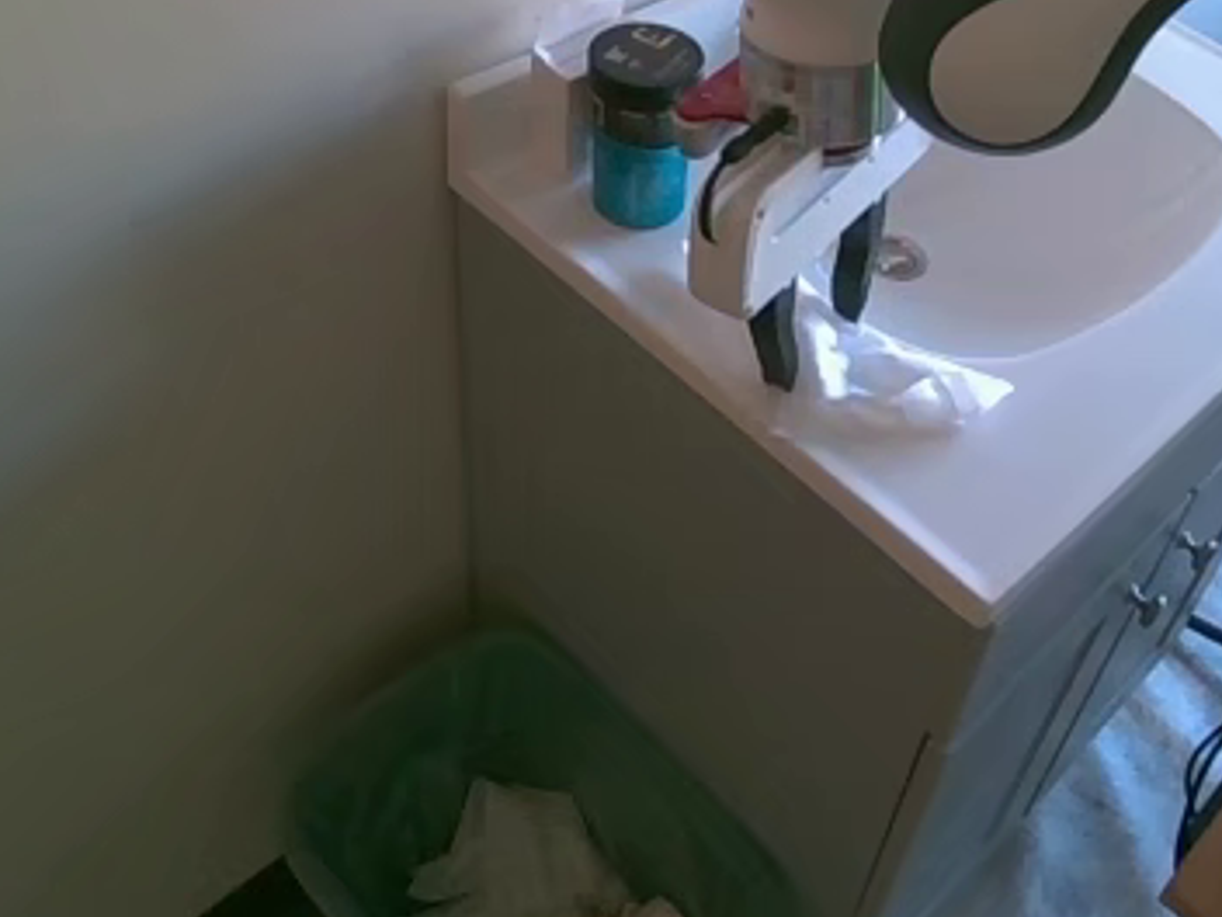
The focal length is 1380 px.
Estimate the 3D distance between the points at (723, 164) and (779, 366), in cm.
16.6
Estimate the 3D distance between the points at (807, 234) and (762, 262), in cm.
4.1
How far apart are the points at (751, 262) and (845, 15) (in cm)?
12.9
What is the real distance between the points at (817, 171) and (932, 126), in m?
0.133
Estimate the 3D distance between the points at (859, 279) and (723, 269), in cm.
16.7
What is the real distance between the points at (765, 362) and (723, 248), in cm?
13.1
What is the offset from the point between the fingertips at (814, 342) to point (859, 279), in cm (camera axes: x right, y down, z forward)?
2.7, -3.8, 0.2
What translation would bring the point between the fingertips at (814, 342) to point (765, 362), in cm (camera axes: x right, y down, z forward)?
-2.8, 1.0, -4.0
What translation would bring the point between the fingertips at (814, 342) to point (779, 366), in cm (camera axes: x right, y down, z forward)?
-2.0, 1.2, -4.7
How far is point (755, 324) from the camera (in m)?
0.765
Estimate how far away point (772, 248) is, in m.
0.694
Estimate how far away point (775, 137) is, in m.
0.683
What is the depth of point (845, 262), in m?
0.829
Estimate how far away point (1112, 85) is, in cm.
55.6
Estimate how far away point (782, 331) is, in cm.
75.9
